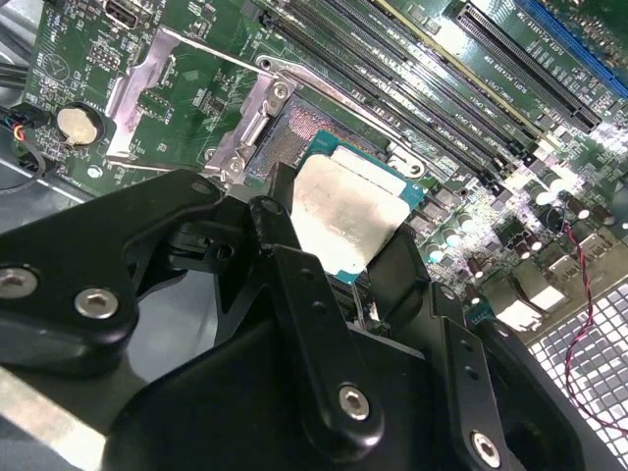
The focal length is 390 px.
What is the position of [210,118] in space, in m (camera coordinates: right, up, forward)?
(-0.053, 0.059, 0.200)

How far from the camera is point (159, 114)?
20.0cm

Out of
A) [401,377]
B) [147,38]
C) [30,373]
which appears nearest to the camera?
[30,373]

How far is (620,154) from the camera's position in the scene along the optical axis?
7.99 inches

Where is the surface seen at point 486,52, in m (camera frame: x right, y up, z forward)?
(0.080, 0.083, 0.178)

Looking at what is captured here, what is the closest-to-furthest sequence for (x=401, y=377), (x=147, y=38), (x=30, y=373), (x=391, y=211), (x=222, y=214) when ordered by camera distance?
(x=30, y=373) < (x=401, y=377) < (x=222, y=214) < (x=391, y=211) < (x=147, y=38)

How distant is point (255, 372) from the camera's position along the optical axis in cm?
7.0

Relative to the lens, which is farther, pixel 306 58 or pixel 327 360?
pixel 306 58

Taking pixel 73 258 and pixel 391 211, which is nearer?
pixel 73 258

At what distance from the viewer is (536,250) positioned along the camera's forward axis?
0.742 feet

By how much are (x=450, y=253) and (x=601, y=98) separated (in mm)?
110

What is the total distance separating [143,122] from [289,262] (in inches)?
6.07

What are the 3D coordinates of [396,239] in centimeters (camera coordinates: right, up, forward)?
(3.2, -0.3, 15.0)

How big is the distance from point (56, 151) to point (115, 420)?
8.13 inches

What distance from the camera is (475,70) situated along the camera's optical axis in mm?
182

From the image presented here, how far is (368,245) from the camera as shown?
6.10 inches

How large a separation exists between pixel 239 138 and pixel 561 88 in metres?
0.154

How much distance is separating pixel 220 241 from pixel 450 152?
14.5 cm

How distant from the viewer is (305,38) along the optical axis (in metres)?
0.175

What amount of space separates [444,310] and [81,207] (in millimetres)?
97

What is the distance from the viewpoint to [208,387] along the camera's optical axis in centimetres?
6.3

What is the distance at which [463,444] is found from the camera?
0.218ft

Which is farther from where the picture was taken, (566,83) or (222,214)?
(566,83)
